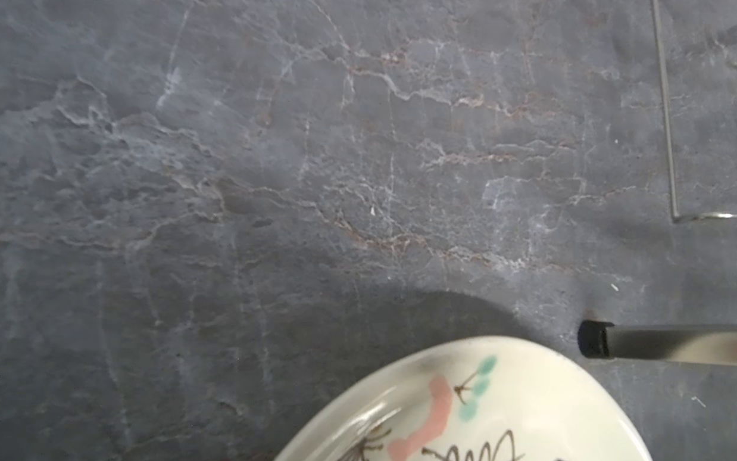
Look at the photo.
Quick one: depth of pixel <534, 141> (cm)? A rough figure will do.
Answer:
roughly 18 cm
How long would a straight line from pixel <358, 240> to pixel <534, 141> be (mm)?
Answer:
roughly 99 mm
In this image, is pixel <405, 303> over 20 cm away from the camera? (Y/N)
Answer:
N
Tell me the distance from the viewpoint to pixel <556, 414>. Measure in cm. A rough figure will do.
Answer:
roughly 16 cm
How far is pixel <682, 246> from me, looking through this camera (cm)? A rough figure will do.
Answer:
roughly 23 cm
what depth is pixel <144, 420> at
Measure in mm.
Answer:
roughly 96 mm
